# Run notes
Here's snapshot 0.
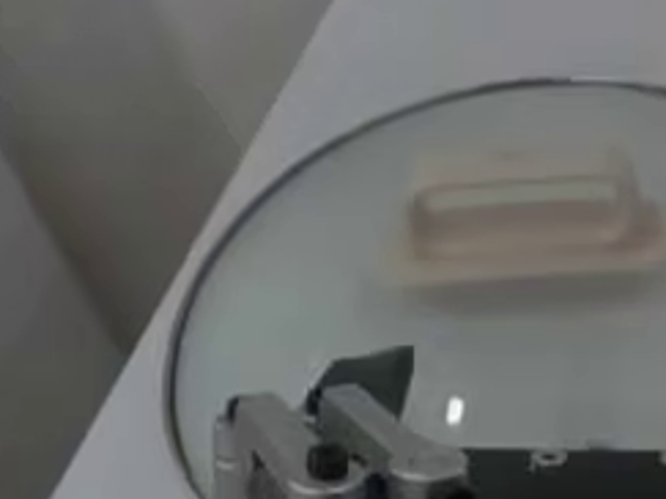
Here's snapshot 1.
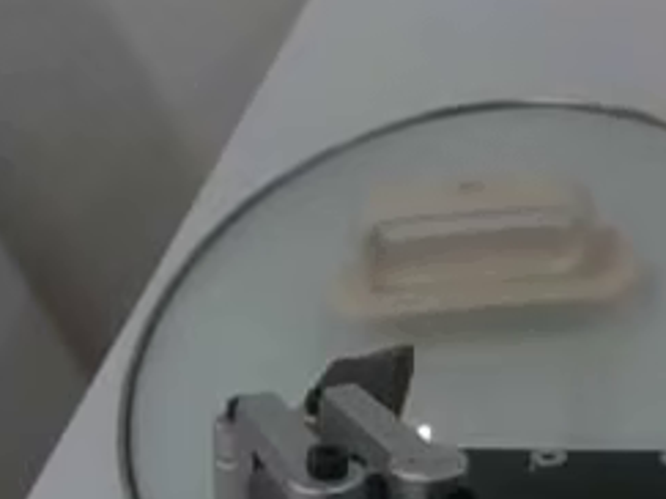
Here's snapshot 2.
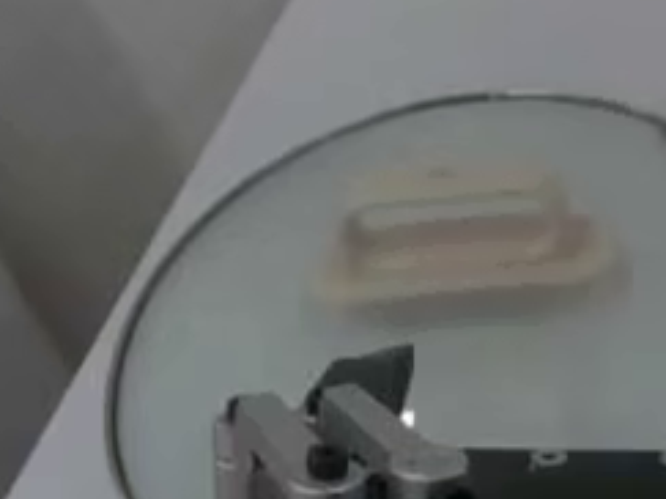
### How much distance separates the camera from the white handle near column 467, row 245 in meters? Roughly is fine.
0.34 m.

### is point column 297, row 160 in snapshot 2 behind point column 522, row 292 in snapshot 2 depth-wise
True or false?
True.

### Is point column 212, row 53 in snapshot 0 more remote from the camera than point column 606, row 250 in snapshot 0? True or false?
True.

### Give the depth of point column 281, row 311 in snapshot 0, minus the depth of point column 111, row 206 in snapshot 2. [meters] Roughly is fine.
-0.56 m.

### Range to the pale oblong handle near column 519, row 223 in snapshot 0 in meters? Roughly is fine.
0.32 m.

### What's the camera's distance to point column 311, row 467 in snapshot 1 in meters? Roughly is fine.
0.17 m.

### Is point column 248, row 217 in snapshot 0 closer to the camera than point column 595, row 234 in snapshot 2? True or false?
False.

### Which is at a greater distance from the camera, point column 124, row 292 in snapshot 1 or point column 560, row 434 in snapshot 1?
Point column 124, row 292 in snapshot 1.

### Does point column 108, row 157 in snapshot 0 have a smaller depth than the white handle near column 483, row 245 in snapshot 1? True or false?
False.

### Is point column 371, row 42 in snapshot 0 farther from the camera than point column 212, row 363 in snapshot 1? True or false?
True.

